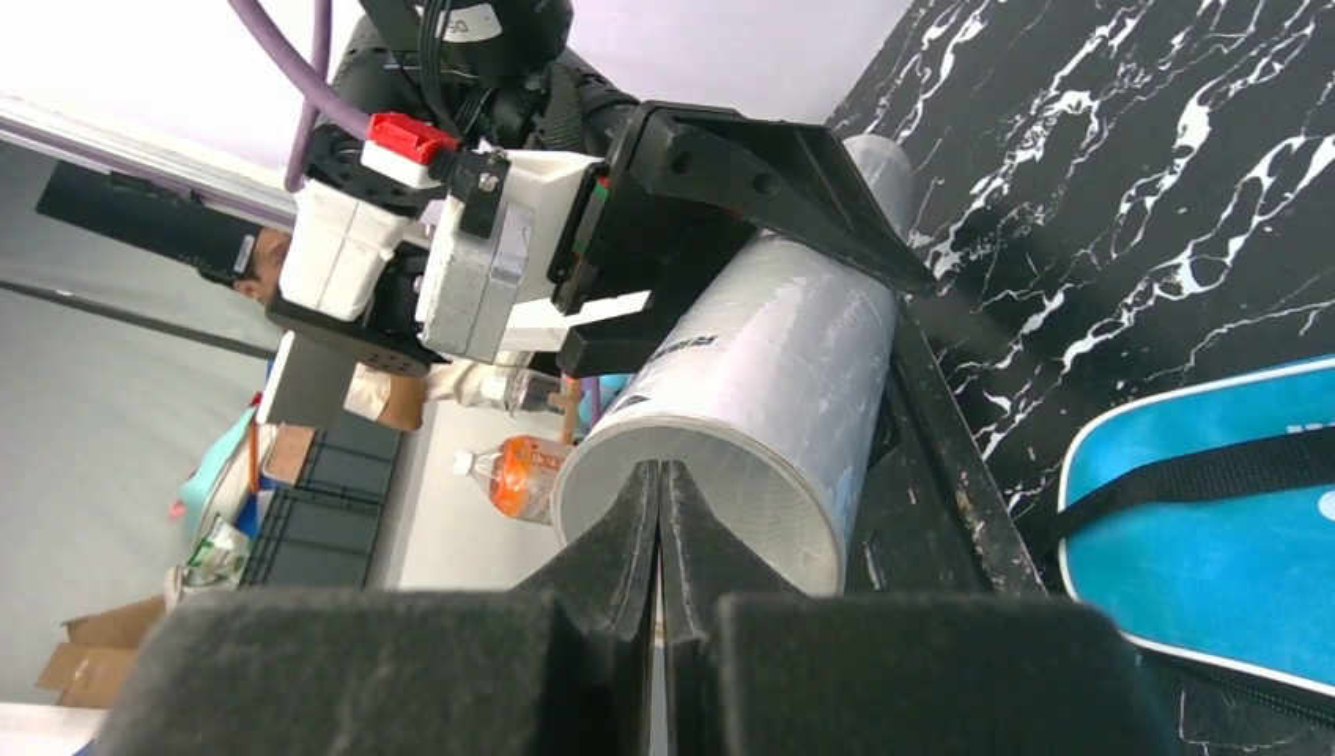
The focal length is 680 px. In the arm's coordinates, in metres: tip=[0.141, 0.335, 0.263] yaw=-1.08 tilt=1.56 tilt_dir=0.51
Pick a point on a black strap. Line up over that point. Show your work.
Black strap: at (1282, 463)
Going straight down, the gripper lands at: (780, 511)
Offset right in the picture ≈ 0.038 m
Offset up in the picture ≈ 0.052 m
Picture right, in the arm's axes = (cos(yaw), sin(yaw)) = (cos(-1.08), sin(-1.08)) = (0.471, -0.882)
Picture up, in the arm's axes = (-sin(yaw), cos(yaw)) = (0.882, 0.471)
Move = offset right × picture right + offset up × picture up = 0.038 × (0.471, -0.882) + 0.052 × (0.882, 0.471) = (0.064, -0.009) m
Target = tip + move = (0.141, 0.335) + (0.064, -0.009) = (0.205, 0.326) m
Length of the move = √(0.064² + (-0.009)²) = 0.065 m
Lined up before the move (within 0.02 m)? 0.065 ≥ 0.02, so no
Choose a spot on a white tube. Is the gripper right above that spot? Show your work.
White tube: at (748, 402)
Going straight down, the gripper lands at: (780, 511)
Offset right in the picture ≈ 0.020 m (measured in the arm's xy plane; from this camera angle, the point appears left of the landing spot)
Offset up in the picture ≈ 0.010 m
Picture right, in the arm's axes = (cos(yaw), sin(yaw)) = (cos(-1.08), sin(-1.08)) = (0.471, -0.882)
Picture up, in the arm's axes = (-sin(yaw), cos(yaw)) = (0.882, 0.471)
Move = offset right × picture right + offset up × picture up = 0.020 × (0.471, -0.882) + 0.010 × (0.882, 0.471) = (0.018, -0.013) m
Target = tip + move = (0.141, 0.335) + (0.018, -0.013) = (0.159, 0.322) m
Length of the move = √(0.018² + (-0.013)²) = 0.022 m
Lined up (within 0.02 m)? 0.022 ≥ 0.02, so no
